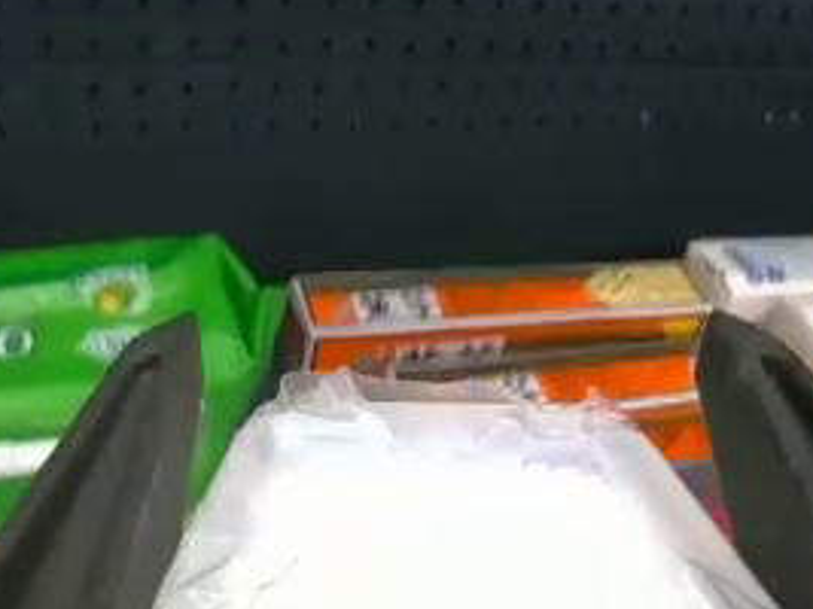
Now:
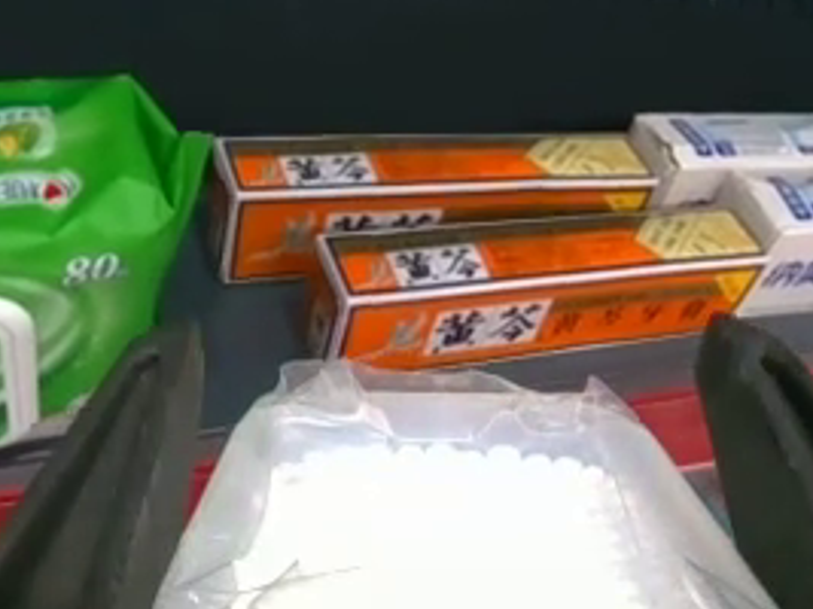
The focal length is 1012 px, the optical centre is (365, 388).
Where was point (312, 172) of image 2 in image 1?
[381, 307]
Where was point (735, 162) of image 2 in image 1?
[786, 288]
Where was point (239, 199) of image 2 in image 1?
[314, 336]
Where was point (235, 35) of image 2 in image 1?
[312, 174]
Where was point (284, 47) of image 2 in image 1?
[357, 183]
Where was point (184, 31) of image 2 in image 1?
[264, 173]
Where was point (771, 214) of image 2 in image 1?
out of view
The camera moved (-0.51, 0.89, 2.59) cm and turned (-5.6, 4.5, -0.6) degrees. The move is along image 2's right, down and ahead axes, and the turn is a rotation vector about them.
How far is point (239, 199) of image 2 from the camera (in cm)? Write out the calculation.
In image 1: (314, 336)
Lens distortion: small
Without the rotation = (314, 336) rotated by (5.6, -4.5, 0.6) degrees = (234, 234)
Shift in y = 234 - 199 = 35 px
Pixels from centre = 234 - 388 = -154 px
Depth = (focal length * move down - pixels from centre * move ahead) / shift = (1012 * 0.89 - (-154) * 2.59) / 35 = (900.68 - (-398.86)) / 35 = 1299.54 / 35 = 37.1 cm
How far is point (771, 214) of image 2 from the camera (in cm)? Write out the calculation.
In image 1: out of view, so can't triangulate
Depth ≈ 40.8 cm
